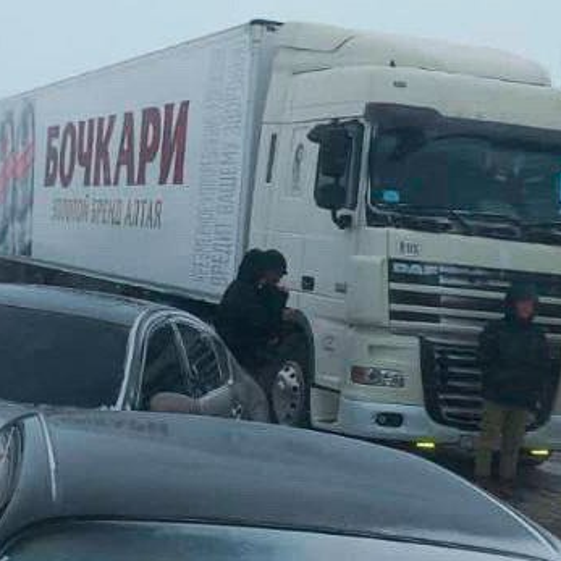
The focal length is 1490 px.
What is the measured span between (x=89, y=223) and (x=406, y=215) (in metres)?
7.35

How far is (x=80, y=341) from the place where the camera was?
6.75 metres

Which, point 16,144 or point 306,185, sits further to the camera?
point 16,144

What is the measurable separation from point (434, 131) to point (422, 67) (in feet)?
5.02

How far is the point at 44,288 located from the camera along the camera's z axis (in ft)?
25.2

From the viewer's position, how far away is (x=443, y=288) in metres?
11.4

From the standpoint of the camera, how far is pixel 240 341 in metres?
11.1

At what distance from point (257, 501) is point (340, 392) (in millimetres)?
8573

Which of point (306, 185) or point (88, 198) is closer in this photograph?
point (306, 185)

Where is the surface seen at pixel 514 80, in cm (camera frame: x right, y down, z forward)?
(204, -175, 1310)

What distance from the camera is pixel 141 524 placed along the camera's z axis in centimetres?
272

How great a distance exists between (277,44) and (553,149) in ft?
8.71

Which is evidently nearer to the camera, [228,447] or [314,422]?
[228,447]

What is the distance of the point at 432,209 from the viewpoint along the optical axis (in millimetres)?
11368

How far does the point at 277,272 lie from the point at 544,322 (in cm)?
226

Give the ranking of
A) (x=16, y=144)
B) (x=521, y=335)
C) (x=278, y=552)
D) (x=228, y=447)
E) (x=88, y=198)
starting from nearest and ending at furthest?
(x=278, y=552), (x=228, y=447), (x=521, y=335), (x=88, y=198), (x=16, y=144)

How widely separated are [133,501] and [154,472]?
19 cm

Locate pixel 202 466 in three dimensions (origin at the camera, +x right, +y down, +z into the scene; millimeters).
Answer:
(-160, 382, 3087)

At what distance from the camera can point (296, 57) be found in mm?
12752

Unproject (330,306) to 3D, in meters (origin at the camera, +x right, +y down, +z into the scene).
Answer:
(0.38, 0.20, 11.59)

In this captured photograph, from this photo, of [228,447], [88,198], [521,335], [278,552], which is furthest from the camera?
[88,198]

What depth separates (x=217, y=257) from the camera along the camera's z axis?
13564mm

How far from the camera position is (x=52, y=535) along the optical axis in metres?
2.67
